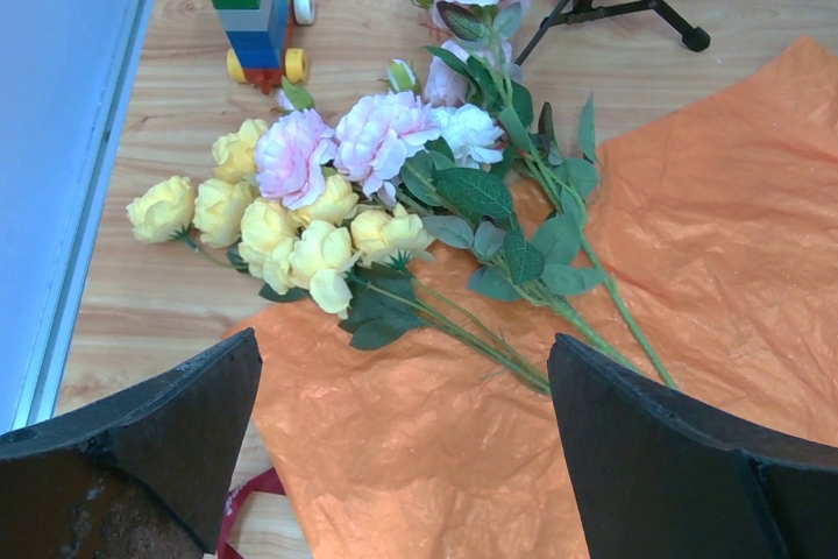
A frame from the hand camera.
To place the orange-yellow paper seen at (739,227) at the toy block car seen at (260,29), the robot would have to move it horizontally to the left in the image.
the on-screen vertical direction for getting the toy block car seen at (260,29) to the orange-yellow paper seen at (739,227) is down
